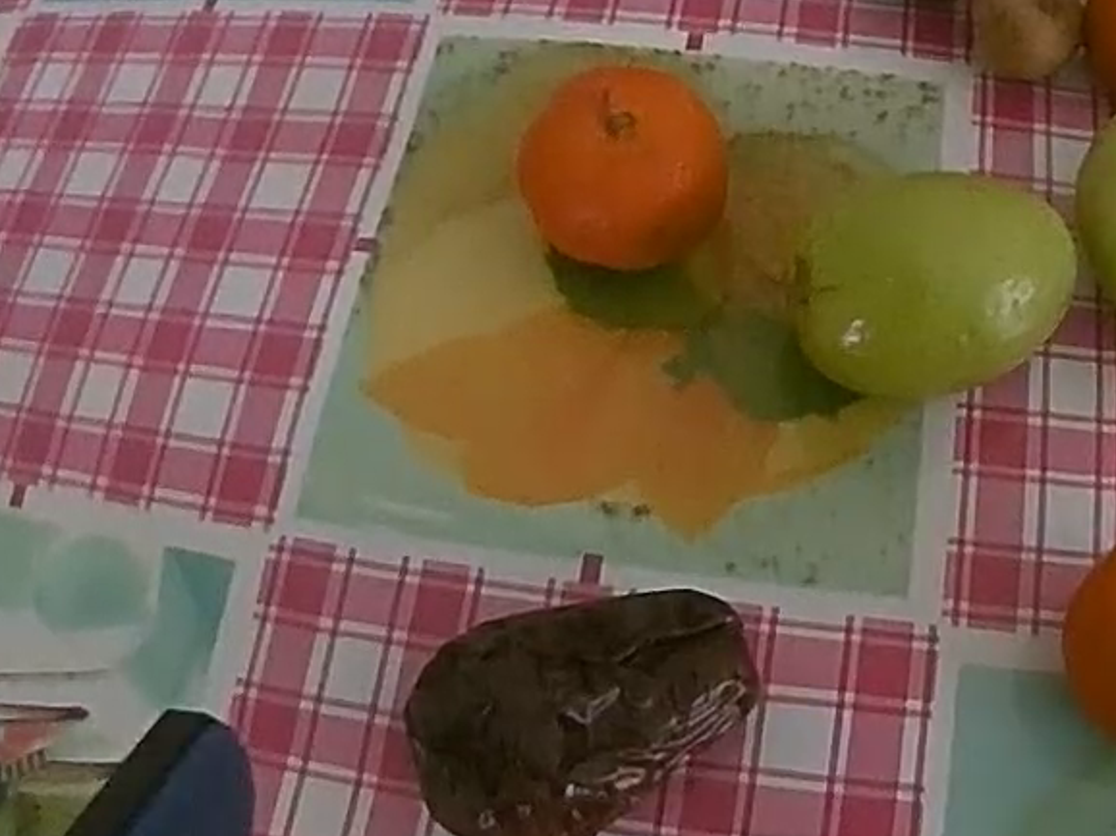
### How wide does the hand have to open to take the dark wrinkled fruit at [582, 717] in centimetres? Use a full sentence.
The true width of the dark wrinkled fruit at [582, 717] is 3.5 cm.

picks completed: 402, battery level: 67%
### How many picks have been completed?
402 picks

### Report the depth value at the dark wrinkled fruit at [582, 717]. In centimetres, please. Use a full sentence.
The dark wrinkled fruit at [582, 717] lies at roughly 16.6 cm from the camera.

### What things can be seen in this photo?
There are orange citrus fruits, smooth green fruits, a dark brown wrinkled object, a pale brown lumpy item, part of a dark blue object and a patterned tablecloth.

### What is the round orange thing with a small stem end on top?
It looks like a mandarin or a similar orange citrus fruit.

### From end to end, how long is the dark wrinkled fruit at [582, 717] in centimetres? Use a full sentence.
The true length of the dark wrinkled fruit at [582, 717], not its pixel size, is 5.5 cm.

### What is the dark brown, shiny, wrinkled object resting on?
It is resting on a tablecloth with a pink and white checked pattern.

